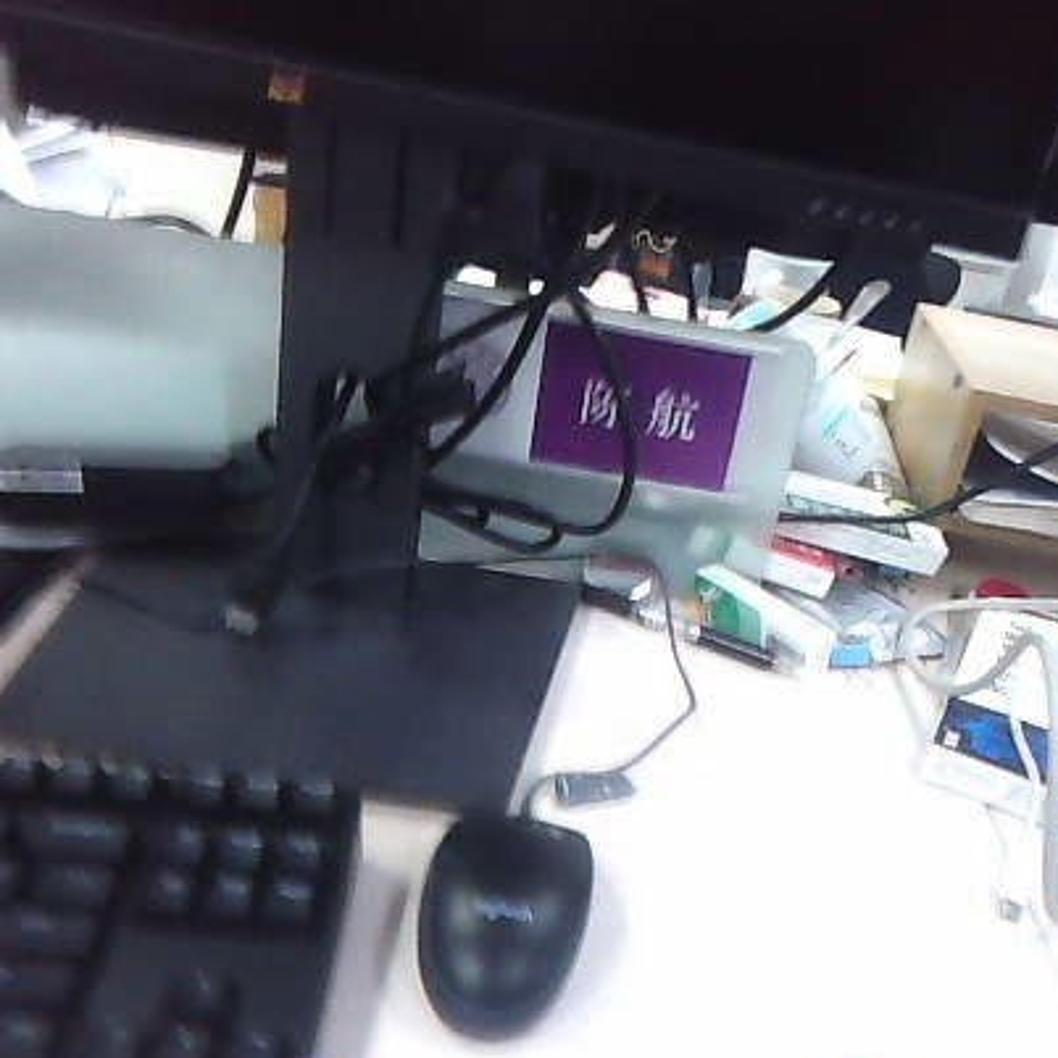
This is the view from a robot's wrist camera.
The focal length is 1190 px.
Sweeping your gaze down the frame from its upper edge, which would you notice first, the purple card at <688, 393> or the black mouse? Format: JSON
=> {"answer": "the purple card"}
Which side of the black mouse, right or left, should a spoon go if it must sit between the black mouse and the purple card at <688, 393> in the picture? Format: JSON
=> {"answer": "right"}
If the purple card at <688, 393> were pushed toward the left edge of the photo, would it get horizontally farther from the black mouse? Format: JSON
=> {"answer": "no"}
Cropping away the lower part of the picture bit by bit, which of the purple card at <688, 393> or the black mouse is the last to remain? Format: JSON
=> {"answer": "the purple card"}
